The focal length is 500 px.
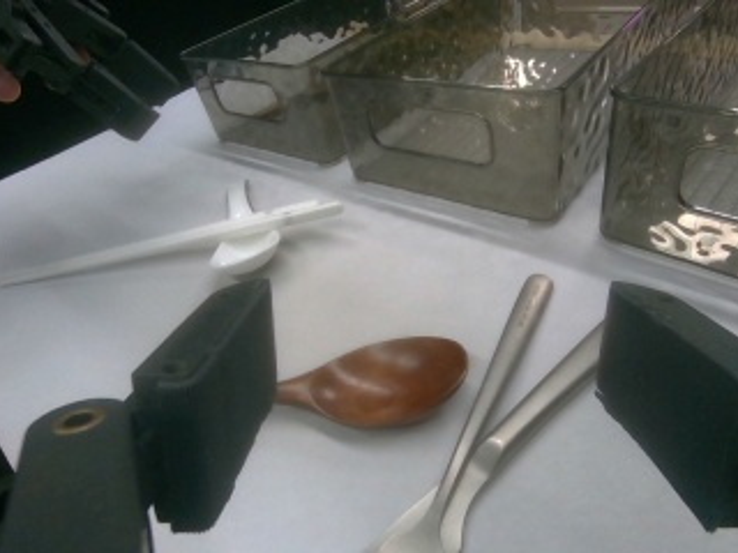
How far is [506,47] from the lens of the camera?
47.3cm

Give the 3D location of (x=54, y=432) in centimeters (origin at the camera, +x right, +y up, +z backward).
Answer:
(-3.9, -2.0, -6.4)

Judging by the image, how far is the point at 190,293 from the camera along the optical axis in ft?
0.972

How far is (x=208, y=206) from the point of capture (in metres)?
0.372

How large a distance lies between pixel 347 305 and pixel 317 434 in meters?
0.074

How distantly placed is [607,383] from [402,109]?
0.224m

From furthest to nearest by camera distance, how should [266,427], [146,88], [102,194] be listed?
[102,194], [146,88], [266,427]

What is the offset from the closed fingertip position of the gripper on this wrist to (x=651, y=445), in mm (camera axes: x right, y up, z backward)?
(33, -22, 31)

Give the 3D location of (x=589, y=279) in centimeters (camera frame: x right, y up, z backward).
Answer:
(10.6, -0.2, -23.6)

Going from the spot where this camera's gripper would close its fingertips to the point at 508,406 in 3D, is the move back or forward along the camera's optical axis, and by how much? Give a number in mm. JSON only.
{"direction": "forward", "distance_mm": 83}

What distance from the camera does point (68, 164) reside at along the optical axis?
486 millimetres

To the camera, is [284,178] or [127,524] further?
[284,178]

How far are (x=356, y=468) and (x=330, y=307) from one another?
92mm

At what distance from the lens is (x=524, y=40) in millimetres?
469

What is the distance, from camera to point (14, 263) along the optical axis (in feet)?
1.199

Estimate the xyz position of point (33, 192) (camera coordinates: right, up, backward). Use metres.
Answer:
(-0.295, 0.074, -0.453)

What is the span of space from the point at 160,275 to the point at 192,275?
0.023 meters

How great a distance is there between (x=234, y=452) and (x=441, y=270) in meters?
0.196

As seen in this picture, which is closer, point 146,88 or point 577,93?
point 577,93

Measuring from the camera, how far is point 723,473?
2.58 inches

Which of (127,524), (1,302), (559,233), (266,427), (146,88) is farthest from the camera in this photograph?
(146,88)

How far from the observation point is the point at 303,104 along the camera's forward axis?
350 millimetres

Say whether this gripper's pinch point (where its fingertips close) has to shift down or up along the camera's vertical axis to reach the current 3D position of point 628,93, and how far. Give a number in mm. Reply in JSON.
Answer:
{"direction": "up", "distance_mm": 81}

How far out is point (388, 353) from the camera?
20.4cm

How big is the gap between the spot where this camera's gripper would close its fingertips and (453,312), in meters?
0.131

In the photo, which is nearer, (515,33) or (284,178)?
(284,178)
